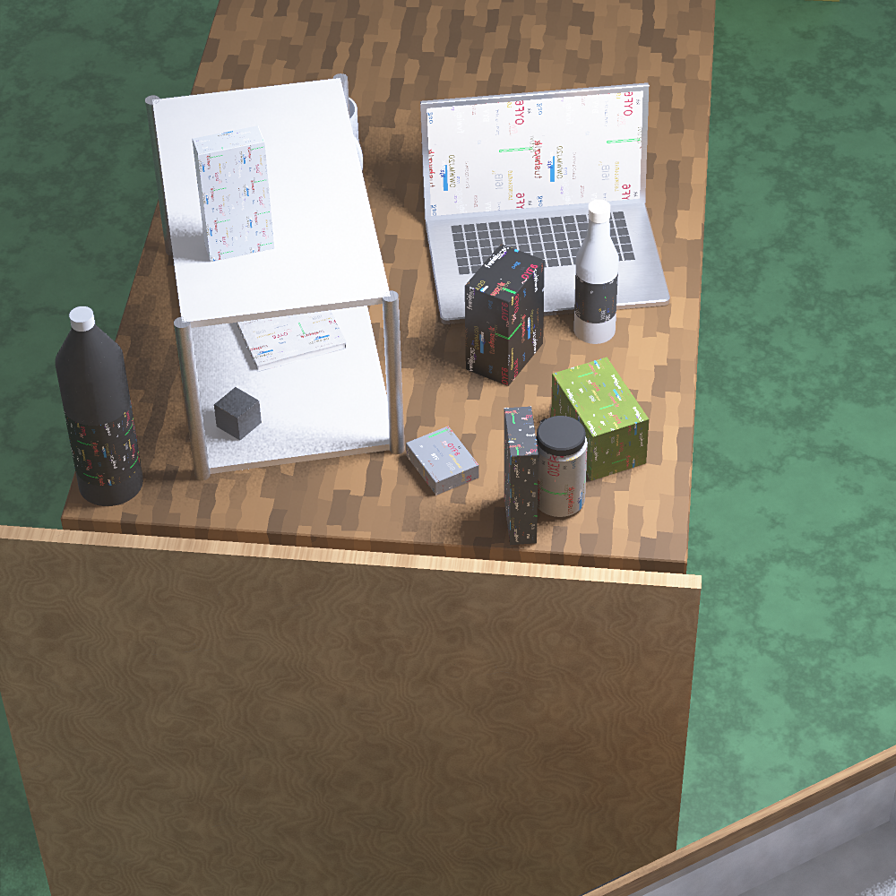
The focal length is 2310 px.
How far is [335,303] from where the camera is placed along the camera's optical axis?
2978 mm

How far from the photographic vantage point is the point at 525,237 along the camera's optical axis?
3.47 meters

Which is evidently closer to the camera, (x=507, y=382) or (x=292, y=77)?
(x=507, y=382)

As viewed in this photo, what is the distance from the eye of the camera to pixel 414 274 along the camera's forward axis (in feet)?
11.29

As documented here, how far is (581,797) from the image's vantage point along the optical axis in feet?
9.63

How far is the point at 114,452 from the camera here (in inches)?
120.24

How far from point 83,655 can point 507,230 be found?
102.3 centimetres

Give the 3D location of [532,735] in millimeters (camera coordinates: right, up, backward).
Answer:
(104, -354, -2854)

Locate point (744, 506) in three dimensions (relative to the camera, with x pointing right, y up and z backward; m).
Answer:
(0.508, -0.101, -3.972)

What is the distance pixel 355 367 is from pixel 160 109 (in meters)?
0.46

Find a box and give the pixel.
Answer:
(234, 193)

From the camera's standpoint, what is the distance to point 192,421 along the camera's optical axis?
10.078ft

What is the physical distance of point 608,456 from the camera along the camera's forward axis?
3.12m

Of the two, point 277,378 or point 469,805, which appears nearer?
point 469,805

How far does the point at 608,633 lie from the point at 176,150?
984 millimetres

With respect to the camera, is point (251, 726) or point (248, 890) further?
point (248, 890)

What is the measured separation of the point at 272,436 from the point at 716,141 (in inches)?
70.01

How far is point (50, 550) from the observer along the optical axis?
8.863 ft
